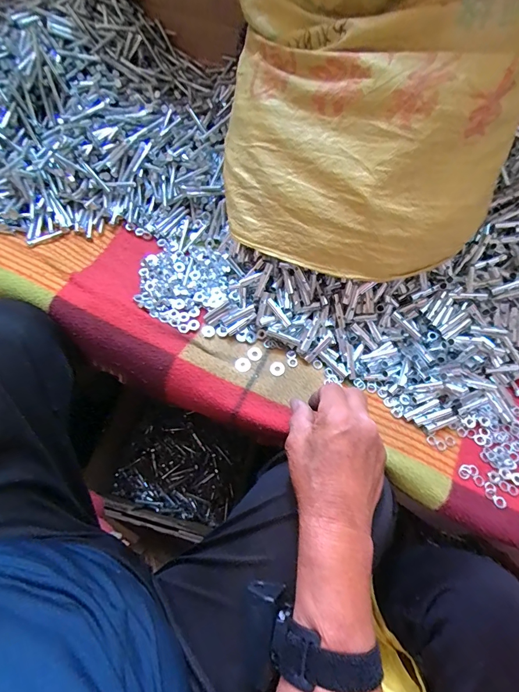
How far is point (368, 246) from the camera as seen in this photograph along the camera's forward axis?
1.291 ft

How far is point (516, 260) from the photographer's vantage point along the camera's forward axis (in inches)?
18.17

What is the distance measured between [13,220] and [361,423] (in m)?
0.534

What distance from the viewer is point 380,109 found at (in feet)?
1.110

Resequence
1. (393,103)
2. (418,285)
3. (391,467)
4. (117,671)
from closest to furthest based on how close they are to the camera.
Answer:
(117,671), (393,103), (391,467), (418,285)

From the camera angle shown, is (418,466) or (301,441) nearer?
(301,441)

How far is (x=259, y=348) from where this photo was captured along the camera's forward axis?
470 millimetres

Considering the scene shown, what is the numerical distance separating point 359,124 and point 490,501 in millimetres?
426

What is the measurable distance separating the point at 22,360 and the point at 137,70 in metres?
0.456

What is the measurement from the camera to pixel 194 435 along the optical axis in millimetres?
767

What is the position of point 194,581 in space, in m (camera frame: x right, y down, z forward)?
(-0.070, 0.253, 0.391)

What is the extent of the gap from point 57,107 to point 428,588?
799mm

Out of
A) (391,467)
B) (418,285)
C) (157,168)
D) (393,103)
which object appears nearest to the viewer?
(393,103)

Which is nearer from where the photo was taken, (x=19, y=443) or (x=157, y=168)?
(x=19, y=443)

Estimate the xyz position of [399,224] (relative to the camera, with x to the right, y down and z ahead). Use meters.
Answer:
(0.145, -0.127, 0.377)

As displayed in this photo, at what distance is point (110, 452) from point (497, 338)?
2.363ft

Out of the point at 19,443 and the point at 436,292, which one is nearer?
the point at 19,443

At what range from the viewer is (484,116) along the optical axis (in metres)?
0.333

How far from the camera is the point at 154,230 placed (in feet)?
1.715

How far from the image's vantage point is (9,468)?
39.7cm

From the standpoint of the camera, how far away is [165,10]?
0.550 meters

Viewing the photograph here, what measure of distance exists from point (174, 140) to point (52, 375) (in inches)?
14.29

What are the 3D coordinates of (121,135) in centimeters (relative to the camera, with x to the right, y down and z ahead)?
(-19.2, -29.4, 50.6)
